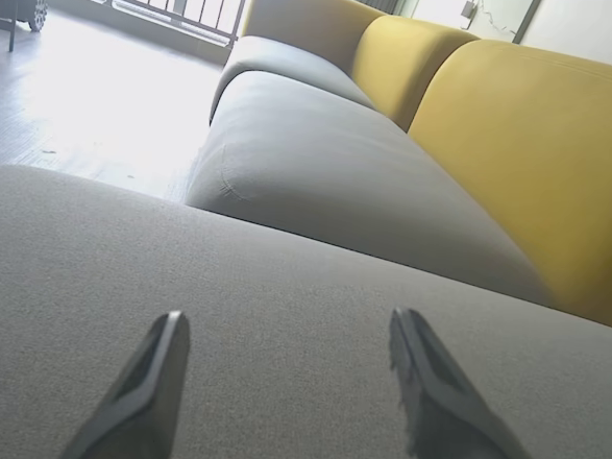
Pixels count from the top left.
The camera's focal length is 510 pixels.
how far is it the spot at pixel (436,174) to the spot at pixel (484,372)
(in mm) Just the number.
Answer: 700
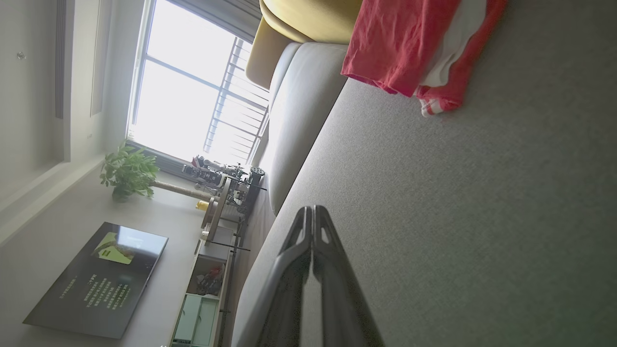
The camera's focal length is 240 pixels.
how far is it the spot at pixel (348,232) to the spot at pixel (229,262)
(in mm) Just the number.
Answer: 2617
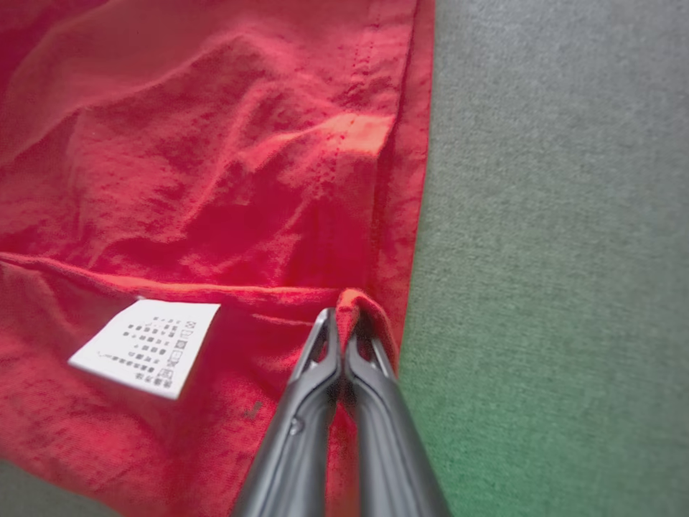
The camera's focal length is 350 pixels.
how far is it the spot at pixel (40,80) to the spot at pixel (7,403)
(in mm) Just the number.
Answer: 118
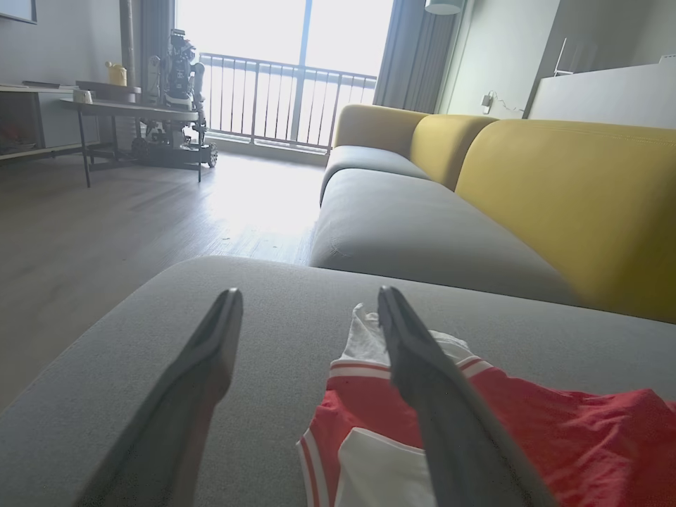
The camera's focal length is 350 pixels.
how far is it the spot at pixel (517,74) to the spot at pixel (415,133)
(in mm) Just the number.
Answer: 756
